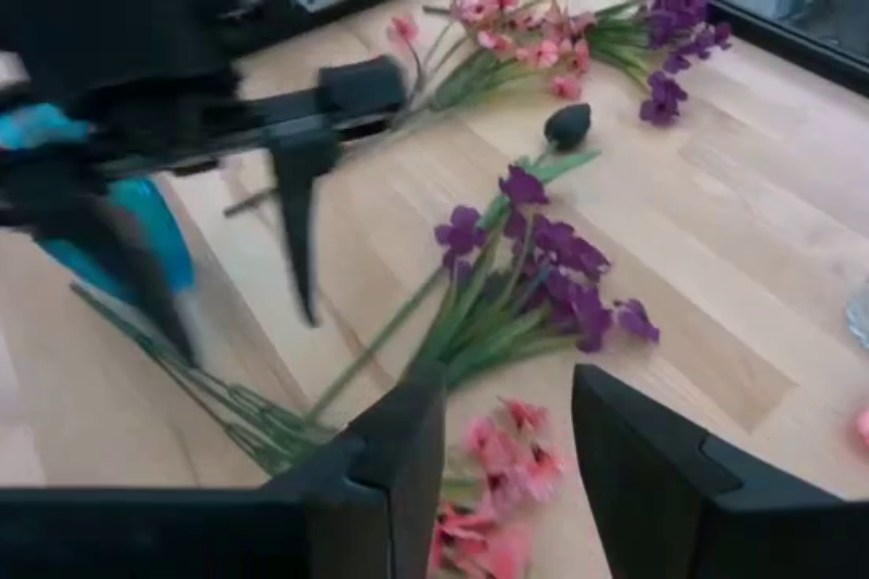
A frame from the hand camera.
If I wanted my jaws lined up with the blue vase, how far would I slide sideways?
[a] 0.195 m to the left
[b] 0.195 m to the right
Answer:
[a] 0.195 m to the left
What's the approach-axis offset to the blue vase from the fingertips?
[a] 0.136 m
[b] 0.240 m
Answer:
[a] 0.136 m
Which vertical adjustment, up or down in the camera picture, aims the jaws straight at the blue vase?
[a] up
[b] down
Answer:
[a] up
